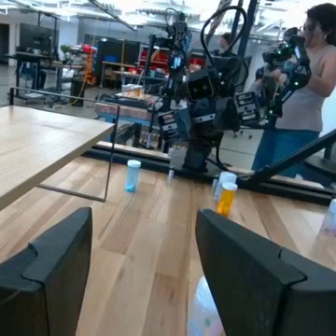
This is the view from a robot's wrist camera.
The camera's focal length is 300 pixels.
Query: Which object lies further away from the lens, the point at 146,170 or the bluish bottle at 132,175?
Result: The point at 146,170.
Query: Assess if the point at 225,118 is at a larger distance from the camera than the point at 228,315. (Y/N)
Result: Y.
Query: Find the distance between the point at 109,271 and the camera. Report lengths in centimeters.
Result: About 37.3 centimeters.
